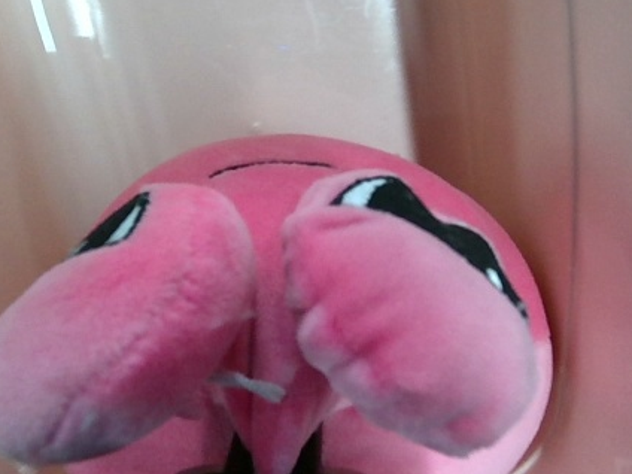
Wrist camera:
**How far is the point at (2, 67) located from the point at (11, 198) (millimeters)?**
56

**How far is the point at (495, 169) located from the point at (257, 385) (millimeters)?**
162

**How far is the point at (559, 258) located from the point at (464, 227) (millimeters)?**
84

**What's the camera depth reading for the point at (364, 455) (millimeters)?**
137

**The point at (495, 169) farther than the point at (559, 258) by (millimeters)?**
46

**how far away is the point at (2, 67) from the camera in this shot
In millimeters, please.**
246

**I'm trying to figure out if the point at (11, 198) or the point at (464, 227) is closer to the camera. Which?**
point at (464, 227)

